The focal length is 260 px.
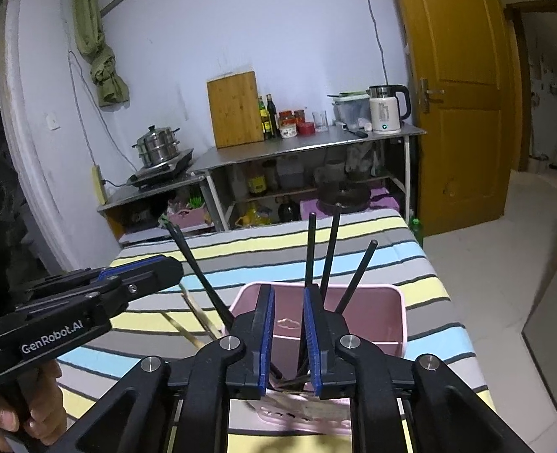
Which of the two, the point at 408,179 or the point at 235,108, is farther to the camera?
the point at 235,108

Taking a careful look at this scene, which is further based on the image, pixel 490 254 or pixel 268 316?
pixel 490 254

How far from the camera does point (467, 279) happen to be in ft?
3.576

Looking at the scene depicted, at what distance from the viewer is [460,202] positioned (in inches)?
52.87

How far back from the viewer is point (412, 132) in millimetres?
1047

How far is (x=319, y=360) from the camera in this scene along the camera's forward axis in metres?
0.074

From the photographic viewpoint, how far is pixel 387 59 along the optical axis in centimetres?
125.5

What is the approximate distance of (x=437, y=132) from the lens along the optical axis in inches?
44.69

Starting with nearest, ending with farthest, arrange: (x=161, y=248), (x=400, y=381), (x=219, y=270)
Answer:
1. (x=400, y=381)
2. (x=219, y=270)
3. (x=161, y=248)

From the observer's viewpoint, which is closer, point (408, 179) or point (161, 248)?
point (161, 248)

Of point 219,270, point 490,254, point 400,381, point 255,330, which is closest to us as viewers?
point 400,381

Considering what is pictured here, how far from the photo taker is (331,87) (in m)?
1.374

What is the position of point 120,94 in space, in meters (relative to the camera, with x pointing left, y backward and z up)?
(1.055, -1.316, 0.873)

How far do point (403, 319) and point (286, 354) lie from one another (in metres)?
0.105

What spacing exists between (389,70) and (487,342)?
159.0 centimetres

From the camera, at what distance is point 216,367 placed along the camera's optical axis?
0.068 metres

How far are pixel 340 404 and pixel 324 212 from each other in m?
1.252

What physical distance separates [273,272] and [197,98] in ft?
4.583

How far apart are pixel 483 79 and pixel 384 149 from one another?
0.817m

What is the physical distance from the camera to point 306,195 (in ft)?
5.079

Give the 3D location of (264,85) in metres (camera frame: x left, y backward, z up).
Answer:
(0.092, -1.387, 0.841)

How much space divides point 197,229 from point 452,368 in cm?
127.3

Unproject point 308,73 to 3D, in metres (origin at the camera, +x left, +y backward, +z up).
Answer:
(-0.173, -1.339, 0.911)
